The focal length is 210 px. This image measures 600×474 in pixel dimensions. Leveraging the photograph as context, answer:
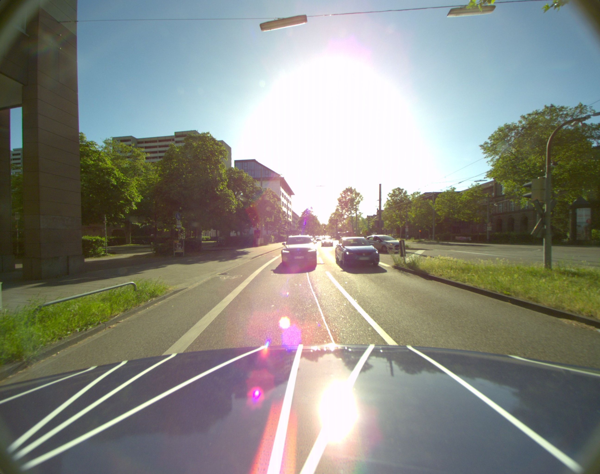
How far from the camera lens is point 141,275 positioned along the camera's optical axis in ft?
30.1

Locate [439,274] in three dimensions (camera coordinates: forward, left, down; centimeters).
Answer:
(715, -471, 118)

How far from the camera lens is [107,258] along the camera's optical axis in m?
16.0

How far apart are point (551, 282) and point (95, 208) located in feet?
91.1

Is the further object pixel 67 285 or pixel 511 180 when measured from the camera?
pixel 511 180

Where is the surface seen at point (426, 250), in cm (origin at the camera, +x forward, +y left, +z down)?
(1717, -1022, 93)

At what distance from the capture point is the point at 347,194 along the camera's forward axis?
43.5 meters

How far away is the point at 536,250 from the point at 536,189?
13061 millimetres

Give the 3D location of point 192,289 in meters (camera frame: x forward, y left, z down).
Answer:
(7.31, 3.77, 1.72)

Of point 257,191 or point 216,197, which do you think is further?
point 257,191

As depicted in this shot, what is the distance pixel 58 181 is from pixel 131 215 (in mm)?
21775

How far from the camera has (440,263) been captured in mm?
8054

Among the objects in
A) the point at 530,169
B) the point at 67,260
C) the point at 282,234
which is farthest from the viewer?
the point at 282,234

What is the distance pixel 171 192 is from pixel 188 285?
36.9ft

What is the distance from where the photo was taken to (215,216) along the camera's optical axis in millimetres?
21647

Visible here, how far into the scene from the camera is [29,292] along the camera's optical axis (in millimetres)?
6091

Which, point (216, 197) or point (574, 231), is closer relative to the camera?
point (216, 197)

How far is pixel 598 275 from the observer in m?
6.24

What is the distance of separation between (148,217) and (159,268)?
2033 cm

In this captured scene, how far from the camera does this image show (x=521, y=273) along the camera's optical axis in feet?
22.1

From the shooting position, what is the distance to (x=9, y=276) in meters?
8.77

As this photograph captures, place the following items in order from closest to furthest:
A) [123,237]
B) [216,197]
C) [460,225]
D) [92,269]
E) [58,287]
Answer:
[58,287] → [92,269] → [216,197] → [123,237] → [460,225]

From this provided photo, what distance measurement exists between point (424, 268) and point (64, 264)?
13624mm
